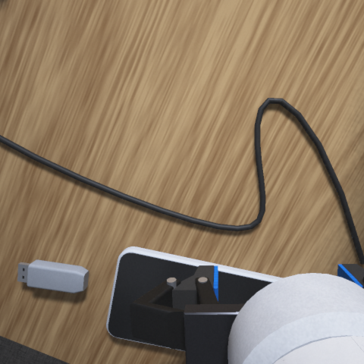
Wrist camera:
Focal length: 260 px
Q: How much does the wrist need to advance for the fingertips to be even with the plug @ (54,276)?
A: 3.9 cm.
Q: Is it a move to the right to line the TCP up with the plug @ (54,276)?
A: Nope.
